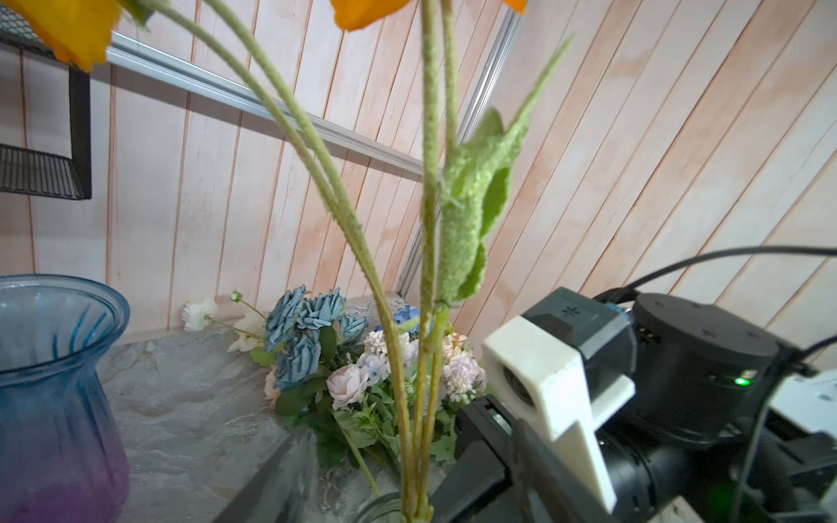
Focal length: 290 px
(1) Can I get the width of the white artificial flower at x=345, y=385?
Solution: 54 mm.
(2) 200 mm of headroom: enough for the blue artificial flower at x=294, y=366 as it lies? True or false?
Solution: True.
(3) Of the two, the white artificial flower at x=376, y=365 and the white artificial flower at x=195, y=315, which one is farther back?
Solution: The white artificial flower at x=195, y=315.
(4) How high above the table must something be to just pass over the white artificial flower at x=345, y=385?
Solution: 130 mm.
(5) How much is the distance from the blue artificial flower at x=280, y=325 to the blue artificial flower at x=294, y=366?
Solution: 55 mm.
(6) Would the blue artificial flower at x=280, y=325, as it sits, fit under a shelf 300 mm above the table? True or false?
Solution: True.
